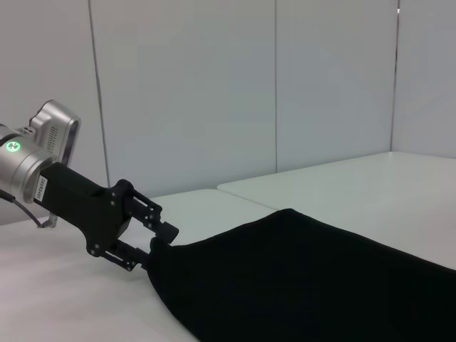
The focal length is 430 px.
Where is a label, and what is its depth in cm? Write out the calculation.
Pixel: (41, 181)
Opposite edges: (38, 200), (43, 176)
Apparent size = √((43 − 38)² + (200 − 176)²) = 25 px
True size ≈ 2.6 cm
Distance = focal length × true size ÷ apparent size = 430 × 2.6 ÷ 25 = 44.7 cm
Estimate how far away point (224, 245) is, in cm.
55.1
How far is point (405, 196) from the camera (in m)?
0.768
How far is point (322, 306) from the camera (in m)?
0.407
